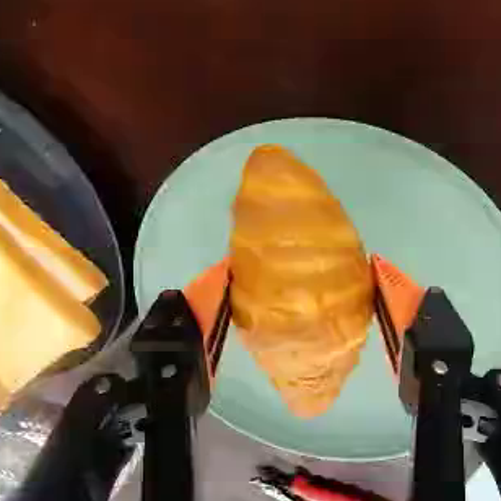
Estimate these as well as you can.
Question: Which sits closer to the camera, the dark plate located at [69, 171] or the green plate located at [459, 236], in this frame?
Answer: Should be the green plate.

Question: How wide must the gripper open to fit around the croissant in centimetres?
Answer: I'd estimate 6.1 centimetres.

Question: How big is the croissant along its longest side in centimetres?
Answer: It's about 12.1 centimetres long.

